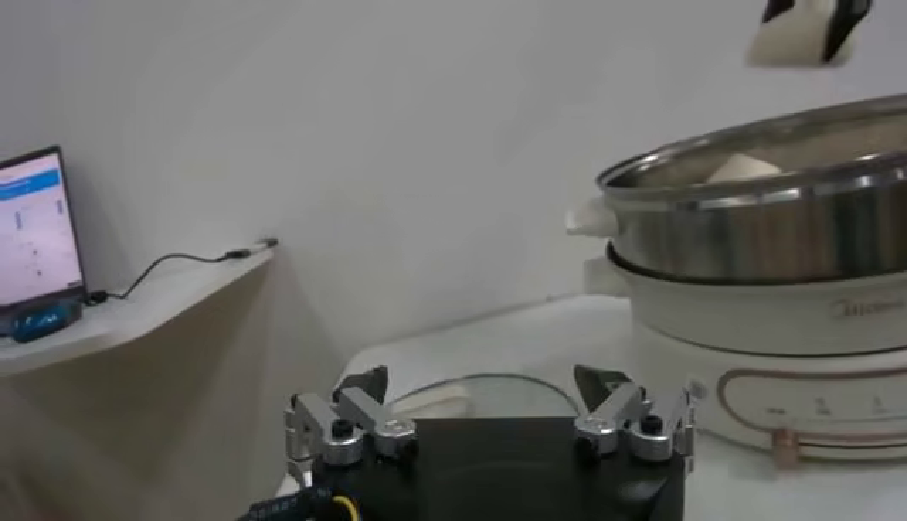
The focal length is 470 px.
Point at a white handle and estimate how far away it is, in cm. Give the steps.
Location: (590, 217)
Edges: (567, 217), (615, 217)
Apparent size = 615 - 567 = 48 px
Physical size: about 4.4 cm
Distance = focal length * physical size / apparent size = 470 * 4.4 / 48 = 43.1 cm
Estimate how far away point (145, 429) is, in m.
0.87
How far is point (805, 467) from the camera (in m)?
0.33
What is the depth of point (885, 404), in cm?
29.8
